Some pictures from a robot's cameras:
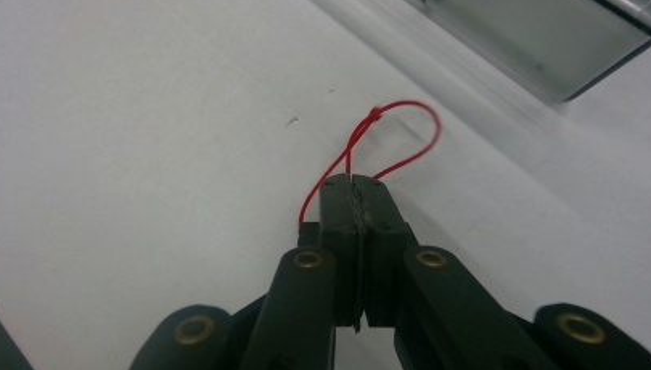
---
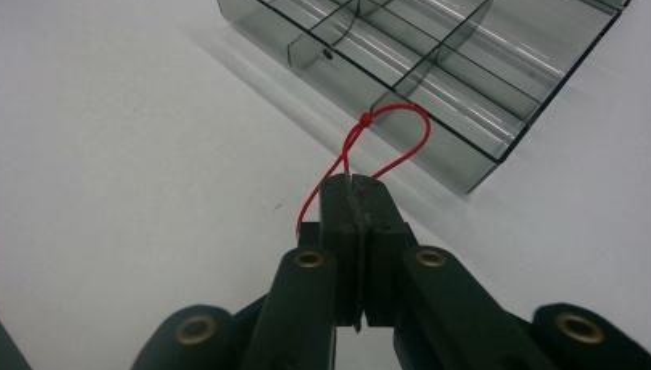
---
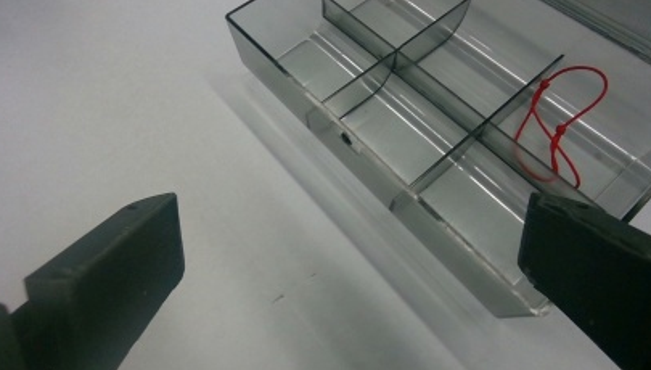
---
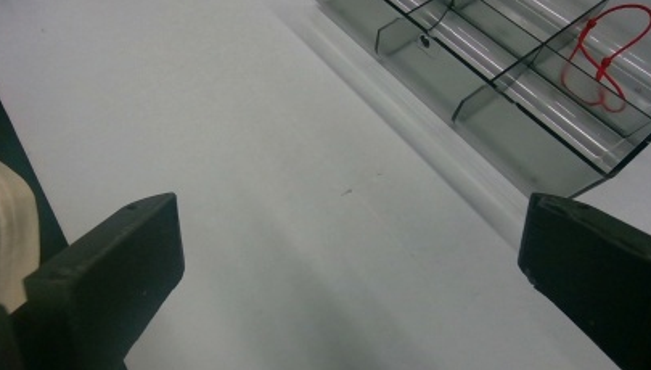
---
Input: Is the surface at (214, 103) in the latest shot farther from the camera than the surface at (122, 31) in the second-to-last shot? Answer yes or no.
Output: No
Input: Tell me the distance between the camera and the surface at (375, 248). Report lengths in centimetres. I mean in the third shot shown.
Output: Approximately 16.7 cm
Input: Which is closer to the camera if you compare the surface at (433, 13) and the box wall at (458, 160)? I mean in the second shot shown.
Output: The box wall at (458, 160)
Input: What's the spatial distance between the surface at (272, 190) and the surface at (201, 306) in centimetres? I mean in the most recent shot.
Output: Approximately 6.1 cm
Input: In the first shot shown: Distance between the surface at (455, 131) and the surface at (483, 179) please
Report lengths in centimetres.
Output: Approximately 2.0 cm
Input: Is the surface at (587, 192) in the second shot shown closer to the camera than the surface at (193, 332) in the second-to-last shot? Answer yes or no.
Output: No
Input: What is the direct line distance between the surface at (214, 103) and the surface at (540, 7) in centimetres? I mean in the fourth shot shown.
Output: Approximately 21.7 cm
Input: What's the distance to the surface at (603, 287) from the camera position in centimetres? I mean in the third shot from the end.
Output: Approximately 16.4 cm
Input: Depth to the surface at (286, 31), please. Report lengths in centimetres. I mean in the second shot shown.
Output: Approximately 17.8 cm
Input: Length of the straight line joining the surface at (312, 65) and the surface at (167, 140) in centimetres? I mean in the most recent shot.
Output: Approximately 9.3 cm
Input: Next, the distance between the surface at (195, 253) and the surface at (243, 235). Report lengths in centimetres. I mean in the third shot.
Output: Approximately 2.5 cm
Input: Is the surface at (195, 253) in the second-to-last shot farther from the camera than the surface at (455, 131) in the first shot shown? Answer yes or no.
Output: Yes
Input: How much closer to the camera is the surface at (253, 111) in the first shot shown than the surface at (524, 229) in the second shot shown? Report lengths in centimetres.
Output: 4.3 cm
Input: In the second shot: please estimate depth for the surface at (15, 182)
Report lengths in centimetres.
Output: Approximately 17.9 cm
